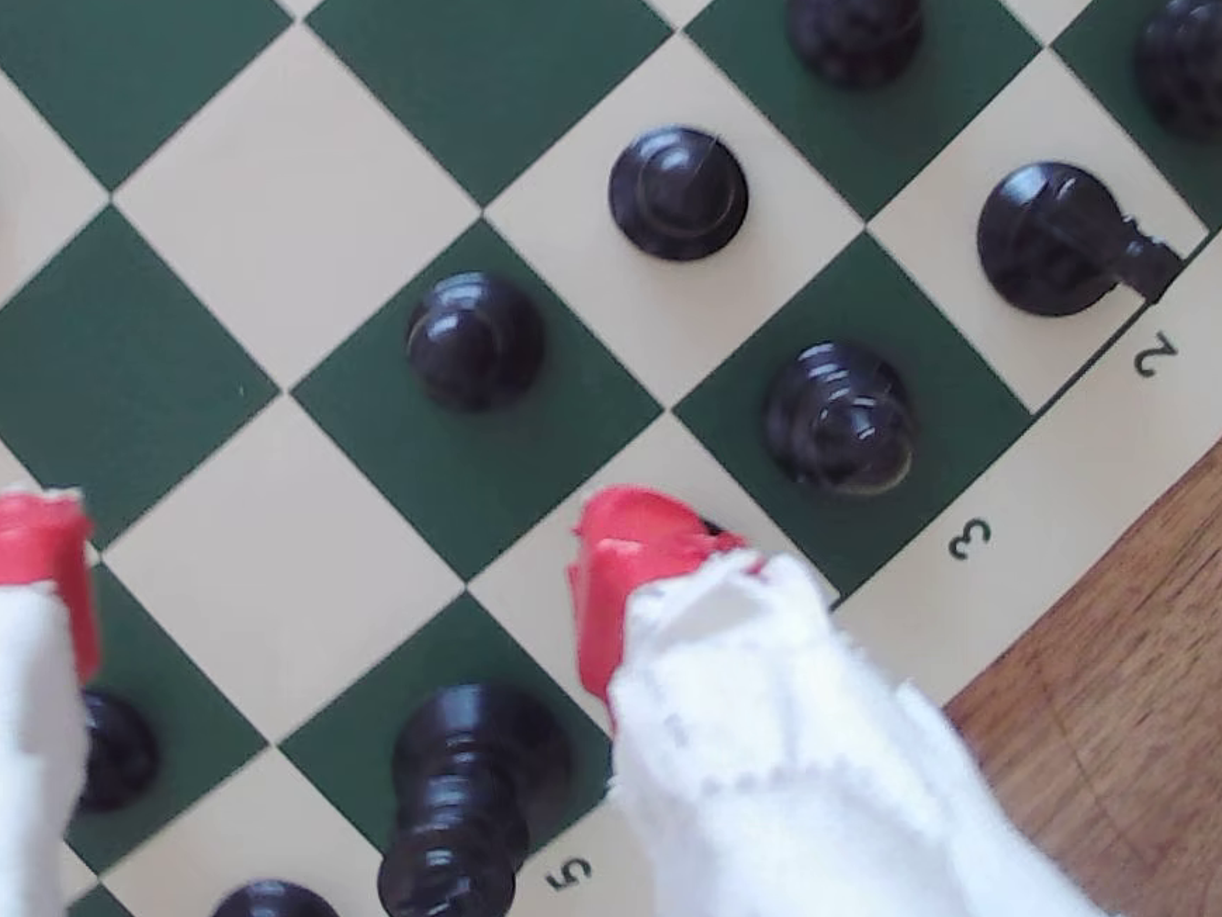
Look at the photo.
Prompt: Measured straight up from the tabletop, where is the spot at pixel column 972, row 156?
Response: about 0 mm

